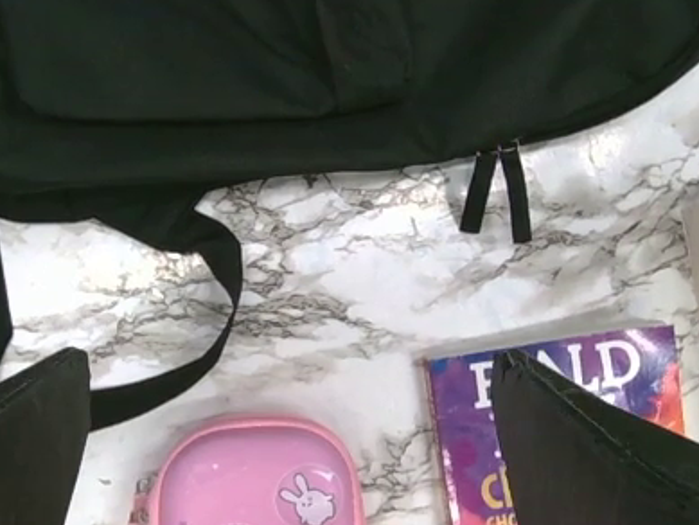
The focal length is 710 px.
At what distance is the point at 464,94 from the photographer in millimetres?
351

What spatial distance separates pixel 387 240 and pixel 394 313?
39mm

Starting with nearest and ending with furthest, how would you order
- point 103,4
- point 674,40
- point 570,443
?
point 570,443 < point 103,4 < point 674,40

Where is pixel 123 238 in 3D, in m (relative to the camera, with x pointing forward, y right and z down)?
(0.351, -0.114, -0.012)

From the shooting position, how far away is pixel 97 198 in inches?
13.38

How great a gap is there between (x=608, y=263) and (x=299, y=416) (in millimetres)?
192

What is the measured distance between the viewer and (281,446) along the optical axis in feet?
1.068

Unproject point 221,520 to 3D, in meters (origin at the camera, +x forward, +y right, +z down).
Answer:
(0.318, -0.059, 0.118)

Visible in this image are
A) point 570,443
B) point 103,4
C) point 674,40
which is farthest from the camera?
point 674,40

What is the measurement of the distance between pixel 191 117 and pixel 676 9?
23.9cm

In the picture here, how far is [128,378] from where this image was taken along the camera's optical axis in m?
0.350

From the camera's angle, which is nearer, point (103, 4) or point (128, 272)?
point (103, 4)

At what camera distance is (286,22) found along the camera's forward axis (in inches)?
12.70

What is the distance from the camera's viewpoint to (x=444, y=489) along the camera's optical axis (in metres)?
0.369

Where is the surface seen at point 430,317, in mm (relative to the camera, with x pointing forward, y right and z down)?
(379, 43, 29)

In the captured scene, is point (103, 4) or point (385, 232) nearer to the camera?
point (103, 4)

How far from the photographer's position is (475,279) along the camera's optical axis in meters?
0.384

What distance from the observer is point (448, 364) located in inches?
14.38

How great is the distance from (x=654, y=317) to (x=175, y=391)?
269mm

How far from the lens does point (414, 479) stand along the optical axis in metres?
0.375

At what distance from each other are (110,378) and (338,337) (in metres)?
0.118

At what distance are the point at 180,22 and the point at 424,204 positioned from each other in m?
0.155
